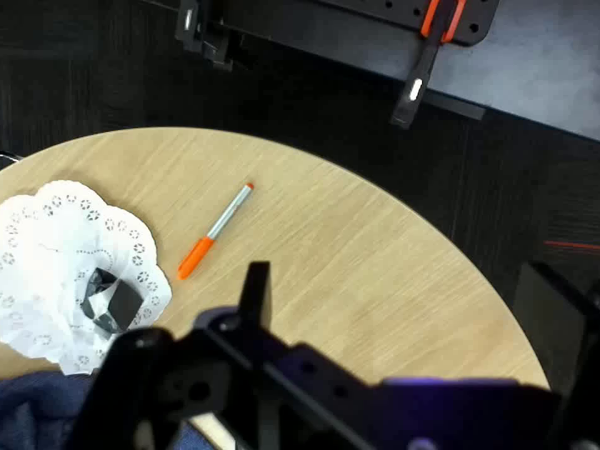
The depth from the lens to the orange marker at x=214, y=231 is 0.5 m.
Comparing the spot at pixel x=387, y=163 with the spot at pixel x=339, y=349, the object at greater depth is the spot at pixel x=387, y=163.
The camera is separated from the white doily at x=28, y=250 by 0.5 m.
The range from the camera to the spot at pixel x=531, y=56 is 0.5 m.
